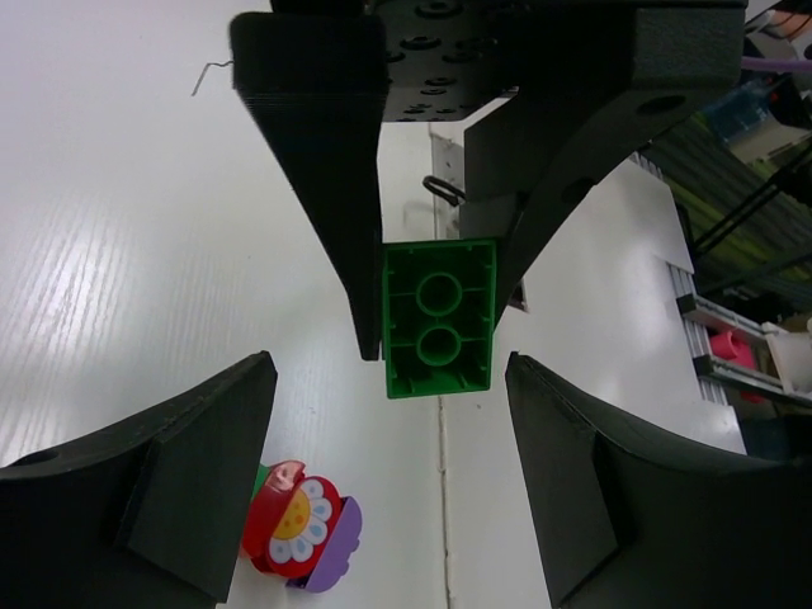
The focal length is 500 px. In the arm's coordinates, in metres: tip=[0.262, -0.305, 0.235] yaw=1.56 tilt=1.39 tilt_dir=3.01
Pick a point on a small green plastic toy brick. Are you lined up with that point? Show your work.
Small green plastic toy brick: at (438, 282)
Going straight down, the gripper lands at: (211, 475)
Error right in the picture ≈ 0.005 m
Error up in the picture ≈ 0.021 m
Picture right, in the arm's axes = (cos(yaw), sin(yaw)) = (cos(1.56), sin(1.56)) = (0.011, 1.000)
Picture up, in the arm's axes = (-sin(yaw), cos(yaw)) = (-1.000, 0.011)
Move = error right · picture right + error up · picture up = 0.005 · (0.011, 1.000) + 0.021 · (-1.000, 0.011) = (-0.021, 0.005) m
New position = tip + move = (0.262, -0.305) + (-0.021, 0.005) = (0.241, -0.300) m
Distance to move = √((-0.021)² + 0.005²) = 0.022 m
Lined up (within 0.02 m)? 0.022 ≥ 0.02, so no
